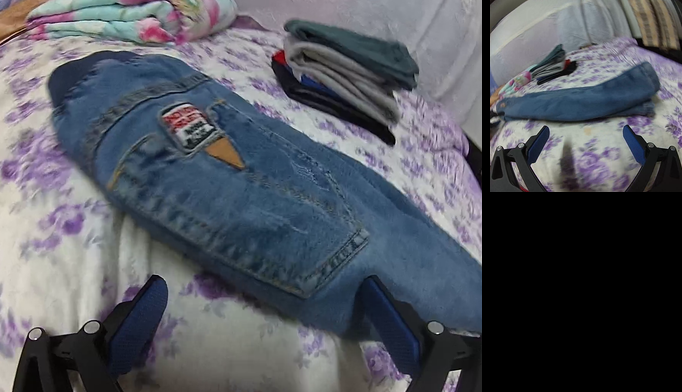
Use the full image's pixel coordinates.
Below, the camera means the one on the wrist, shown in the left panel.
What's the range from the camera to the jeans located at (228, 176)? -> 4.4 inches
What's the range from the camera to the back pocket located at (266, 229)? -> 3.9 inches
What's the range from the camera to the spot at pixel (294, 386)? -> 3.2 inches
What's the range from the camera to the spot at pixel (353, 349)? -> 3.9 inches
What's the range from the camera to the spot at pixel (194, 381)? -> 2.9 inches
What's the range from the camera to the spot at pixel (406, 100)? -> 23.7 inches
